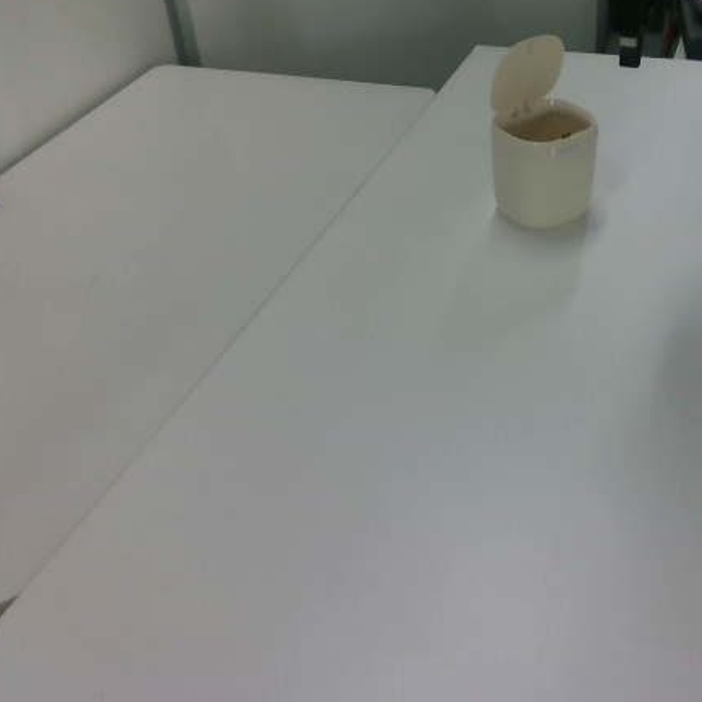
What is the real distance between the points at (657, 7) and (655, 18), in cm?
1.3
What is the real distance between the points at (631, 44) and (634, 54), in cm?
1.0
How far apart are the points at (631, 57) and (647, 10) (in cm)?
4.9
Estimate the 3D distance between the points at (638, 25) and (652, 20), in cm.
12.6
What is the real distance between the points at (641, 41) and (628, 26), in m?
0.033
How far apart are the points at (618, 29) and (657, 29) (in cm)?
12.6
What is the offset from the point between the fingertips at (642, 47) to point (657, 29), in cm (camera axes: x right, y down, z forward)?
2.2, -2.7, 2.6
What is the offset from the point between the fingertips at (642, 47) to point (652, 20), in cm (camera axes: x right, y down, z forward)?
1.6, -3.6, 2.1
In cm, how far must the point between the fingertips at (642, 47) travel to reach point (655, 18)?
4.5
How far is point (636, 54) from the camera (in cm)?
102.1
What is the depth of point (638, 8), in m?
0.969
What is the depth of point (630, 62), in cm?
102.3
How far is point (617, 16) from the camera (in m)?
0.982
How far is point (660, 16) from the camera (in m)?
1.083
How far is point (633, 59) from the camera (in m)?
1.019
